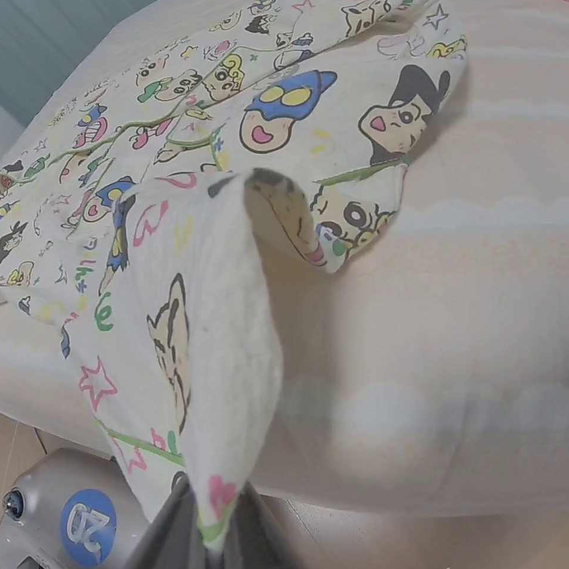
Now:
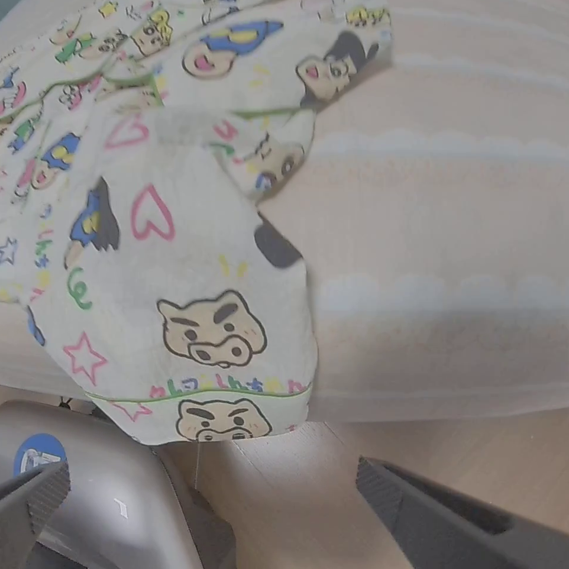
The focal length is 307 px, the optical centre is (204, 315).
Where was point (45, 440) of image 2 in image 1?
[96, 497]
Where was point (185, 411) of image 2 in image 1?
moved
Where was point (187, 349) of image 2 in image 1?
moved
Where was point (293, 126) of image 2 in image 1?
[390, 192]
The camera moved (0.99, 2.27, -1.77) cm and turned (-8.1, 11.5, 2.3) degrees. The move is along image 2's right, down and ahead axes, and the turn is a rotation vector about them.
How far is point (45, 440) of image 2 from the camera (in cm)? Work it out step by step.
In image 1: (96, 497)
Lens distortion: too large to triangulate
Depth ≈ 34.7 cm
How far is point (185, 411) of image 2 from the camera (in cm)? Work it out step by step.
In image 1: it moved, so can't triangulate
Depth ≈ 15.4 cm
